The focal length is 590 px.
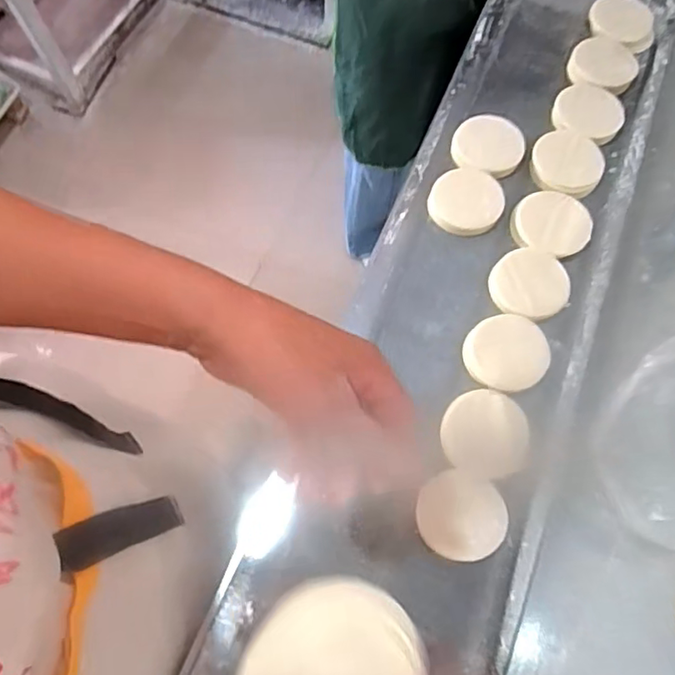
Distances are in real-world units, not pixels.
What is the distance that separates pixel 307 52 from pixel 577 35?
1392mm

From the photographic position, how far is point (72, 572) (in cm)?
39.0

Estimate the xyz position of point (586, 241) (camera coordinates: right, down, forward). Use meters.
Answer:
(0.293, -0.113, 0.697)

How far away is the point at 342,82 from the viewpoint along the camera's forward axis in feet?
3.91

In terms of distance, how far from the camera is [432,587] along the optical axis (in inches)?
23.27

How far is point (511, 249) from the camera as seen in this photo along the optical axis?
700 millimetres

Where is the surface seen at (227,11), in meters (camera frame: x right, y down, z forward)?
(-0.392, -1.157, 2.100)

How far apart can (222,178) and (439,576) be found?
1742 millimetres

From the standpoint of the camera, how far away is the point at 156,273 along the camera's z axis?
320 millimetres

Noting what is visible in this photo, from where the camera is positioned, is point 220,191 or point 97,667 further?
point 220,191

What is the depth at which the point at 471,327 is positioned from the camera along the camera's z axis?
67.5 centimetres

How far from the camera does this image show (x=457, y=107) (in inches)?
31.58

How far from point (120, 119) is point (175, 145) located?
0.658 feet

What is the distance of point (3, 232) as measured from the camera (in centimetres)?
31.1

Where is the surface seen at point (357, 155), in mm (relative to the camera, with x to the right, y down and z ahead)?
(45, -404, 1314)

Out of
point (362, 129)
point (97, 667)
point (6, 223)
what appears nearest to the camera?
point (6, 223)

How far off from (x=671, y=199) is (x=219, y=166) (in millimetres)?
1594

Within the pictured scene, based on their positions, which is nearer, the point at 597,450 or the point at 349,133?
the point at 597,450

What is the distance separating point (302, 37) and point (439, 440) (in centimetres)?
187.0

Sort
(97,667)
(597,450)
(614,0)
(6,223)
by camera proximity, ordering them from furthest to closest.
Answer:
(614,0) → (597,450) → (97,667) → (6,223)

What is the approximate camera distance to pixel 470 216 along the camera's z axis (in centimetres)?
71.4

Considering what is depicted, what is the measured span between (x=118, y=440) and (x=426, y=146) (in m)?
0.52

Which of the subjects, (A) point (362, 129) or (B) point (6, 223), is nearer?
(B) point (6, 223)
